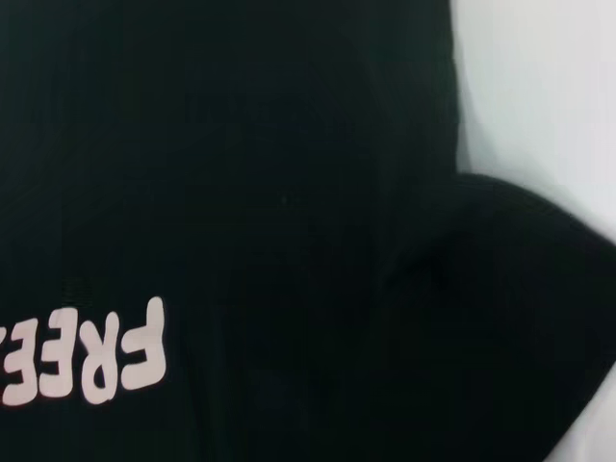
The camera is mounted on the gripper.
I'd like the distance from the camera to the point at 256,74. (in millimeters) Depth: 327 mm.
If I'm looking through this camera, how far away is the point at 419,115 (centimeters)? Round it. Looks like 26 cm.
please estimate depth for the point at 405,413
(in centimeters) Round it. Roughly 23 cm.
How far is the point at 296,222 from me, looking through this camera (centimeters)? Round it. 29 cm, roughly.
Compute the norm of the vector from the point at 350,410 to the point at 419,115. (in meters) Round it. About 0.13 m apart.
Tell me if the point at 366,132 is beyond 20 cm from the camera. Yep
